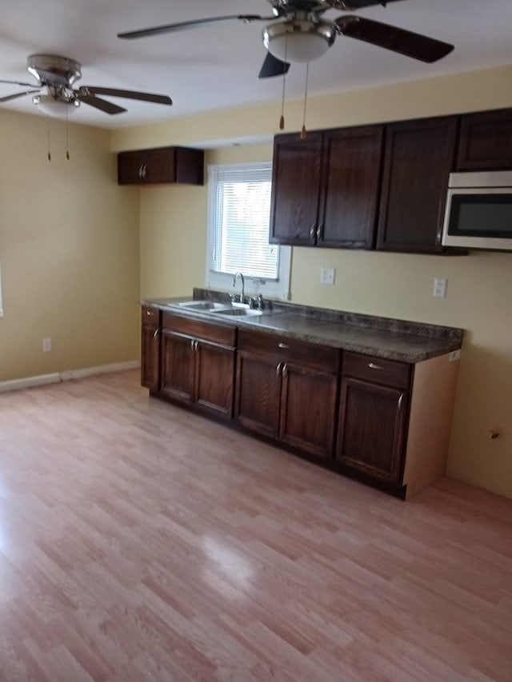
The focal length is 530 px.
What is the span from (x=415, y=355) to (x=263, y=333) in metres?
1.12

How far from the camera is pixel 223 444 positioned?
3834 millimetres

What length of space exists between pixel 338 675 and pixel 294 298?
2.83m

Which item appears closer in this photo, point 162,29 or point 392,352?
point 162,29

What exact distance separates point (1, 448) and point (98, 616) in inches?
75.6

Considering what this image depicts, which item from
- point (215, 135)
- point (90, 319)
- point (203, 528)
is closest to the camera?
point (203, 528)

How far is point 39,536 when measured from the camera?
2.61 metres

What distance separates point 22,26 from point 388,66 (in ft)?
6.11

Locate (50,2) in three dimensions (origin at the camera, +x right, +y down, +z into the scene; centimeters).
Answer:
(-86, -142, 223)

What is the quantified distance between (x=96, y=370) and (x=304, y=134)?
3847mm

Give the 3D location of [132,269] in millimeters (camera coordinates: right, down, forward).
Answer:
(-1315, -766, 5664)

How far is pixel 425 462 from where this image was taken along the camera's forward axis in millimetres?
3256

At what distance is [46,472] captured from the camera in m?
3.30

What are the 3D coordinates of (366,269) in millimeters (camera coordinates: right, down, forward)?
(781, -502, 3754)

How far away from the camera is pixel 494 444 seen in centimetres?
327

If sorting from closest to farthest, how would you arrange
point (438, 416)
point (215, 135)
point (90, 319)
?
point (438, 416) < point (215, 135) < point (90, 319)

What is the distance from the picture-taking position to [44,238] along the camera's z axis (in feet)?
16.1

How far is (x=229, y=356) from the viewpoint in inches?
155

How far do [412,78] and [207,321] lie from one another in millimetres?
2112

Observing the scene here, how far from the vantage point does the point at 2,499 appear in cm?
296

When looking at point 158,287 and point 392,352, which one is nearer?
point 392,352

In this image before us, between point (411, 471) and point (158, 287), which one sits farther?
point (158, 287)

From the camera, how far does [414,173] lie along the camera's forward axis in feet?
10.2
